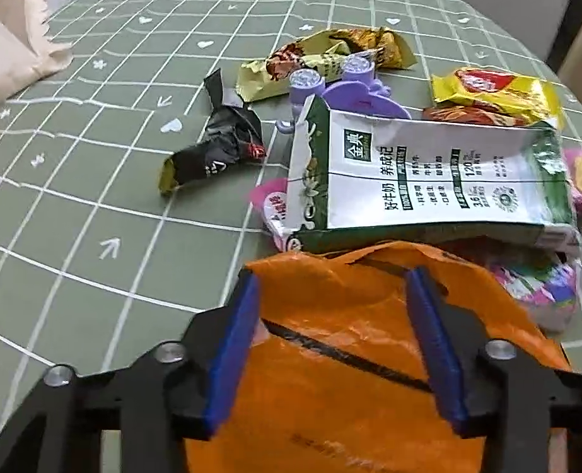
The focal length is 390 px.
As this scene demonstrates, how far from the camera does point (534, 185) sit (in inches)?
6.43

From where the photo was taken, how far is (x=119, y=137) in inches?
9.78

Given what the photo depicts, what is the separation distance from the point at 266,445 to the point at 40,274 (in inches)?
5.92

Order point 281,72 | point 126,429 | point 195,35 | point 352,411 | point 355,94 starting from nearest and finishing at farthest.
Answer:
point 126,429, point 352,411, point 355,94, point 281,72, point 195,35

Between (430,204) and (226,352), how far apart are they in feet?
0.384

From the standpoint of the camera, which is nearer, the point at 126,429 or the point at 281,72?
the point at 126,429

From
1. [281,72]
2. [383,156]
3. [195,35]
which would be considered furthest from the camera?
[195,35]

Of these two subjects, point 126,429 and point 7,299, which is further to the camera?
point 7,299

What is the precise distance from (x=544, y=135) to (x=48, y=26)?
54.3 cm

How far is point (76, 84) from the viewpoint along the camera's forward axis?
0.954ft

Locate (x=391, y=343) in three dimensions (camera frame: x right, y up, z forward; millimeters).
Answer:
(39, -43, 146)

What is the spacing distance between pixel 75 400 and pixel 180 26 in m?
0.391

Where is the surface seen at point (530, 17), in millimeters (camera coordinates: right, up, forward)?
(778, 699, 935)

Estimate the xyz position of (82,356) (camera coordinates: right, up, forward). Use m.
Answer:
(-0.101, -0.060, 0.161)

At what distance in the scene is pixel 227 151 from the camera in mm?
219

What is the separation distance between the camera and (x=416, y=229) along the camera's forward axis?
0.162 meters

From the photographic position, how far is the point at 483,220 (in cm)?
16.0

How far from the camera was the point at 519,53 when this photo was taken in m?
0.353

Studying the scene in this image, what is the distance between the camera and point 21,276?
182 millimetres

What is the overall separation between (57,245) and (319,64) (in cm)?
21.8

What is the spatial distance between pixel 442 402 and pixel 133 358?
0.139 m

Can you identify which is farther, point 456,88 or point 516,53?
point 516,53

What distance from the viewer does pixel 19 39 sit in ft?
0.983
